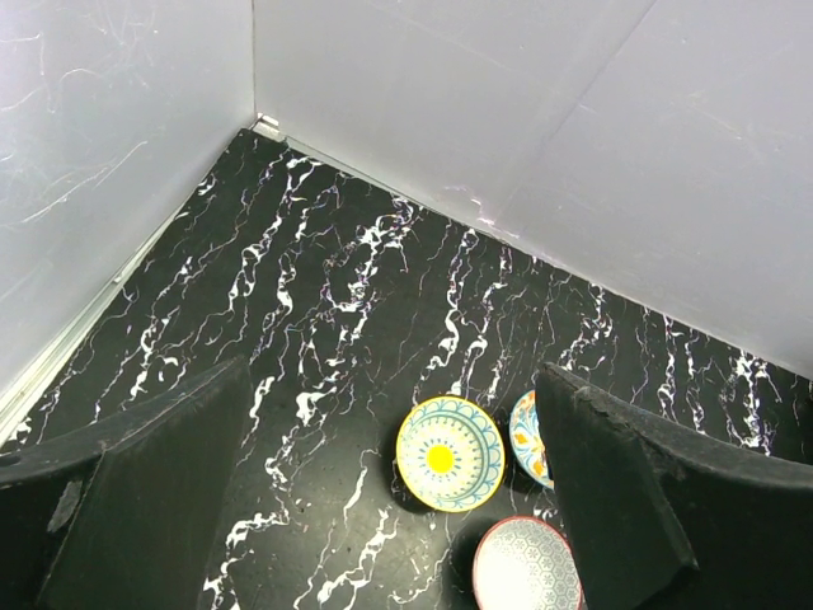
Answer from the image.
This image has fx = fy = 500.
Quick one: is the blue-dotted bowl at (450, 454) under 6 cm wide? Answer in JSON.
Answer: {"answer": false}
